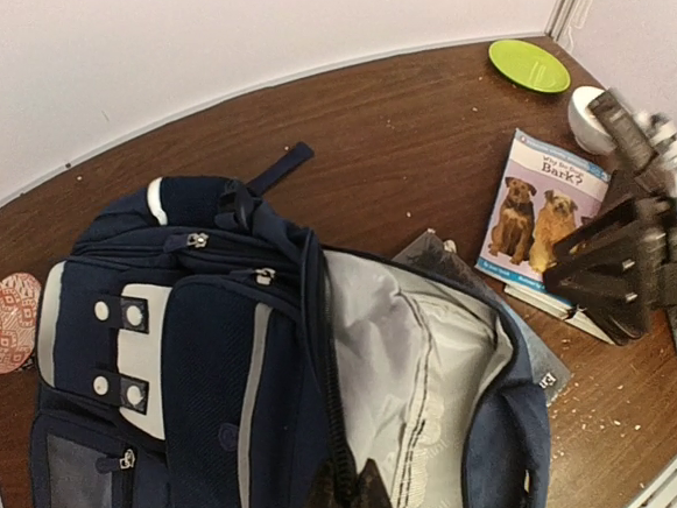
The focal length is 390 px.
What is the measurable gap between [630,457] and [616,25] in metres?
0.75

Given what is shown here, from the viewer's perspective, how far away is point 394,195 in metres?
0.46

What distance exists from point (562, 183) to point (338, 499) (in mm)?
478

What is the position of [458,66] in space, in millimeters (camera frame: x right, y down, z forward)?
(197, -312, 582)

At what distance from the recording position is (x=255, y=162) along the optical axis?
481 mm

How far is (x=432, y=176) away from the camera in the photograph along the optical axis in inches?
18.48

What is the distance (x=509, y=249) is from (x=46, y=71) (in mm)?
617

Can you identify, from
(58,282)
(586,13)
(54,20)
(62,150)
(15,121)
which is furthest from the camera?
(586,13)

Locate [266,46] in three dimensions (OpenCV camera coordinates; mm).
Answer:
(-107, -308, 519)

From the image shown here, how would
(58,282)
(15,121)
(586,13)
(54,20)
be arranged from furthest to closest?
(586,13)
(15,121)
(54,20)
(58,282)

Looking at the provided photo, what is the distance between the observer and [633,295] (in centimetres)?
19.1

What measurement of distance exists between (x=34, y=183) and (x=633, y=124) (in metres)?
0.74

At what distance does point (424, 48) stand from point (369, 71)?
12.9 centimetres

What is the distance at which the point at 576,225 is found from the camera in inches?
15.84

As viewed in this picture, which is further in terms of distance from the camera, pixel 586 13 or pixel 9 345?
pixel 586 13

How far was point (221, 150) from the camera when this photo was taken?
0.49 meters

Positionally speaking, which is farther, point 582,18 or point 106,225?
point 582,18

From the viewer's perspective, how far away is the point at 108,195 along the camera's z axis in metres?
0.47

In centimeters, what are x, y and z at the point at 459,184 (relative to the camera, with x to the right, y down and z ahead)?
(14.9, -8.7, 46.5)

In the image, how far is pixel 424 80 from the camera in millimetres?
561

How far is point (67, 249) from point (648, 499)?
0.77 meters

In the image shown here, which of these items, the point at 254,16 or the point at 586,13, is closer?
the point at 254,16

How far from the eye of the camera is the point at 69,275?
27.8 centimetres
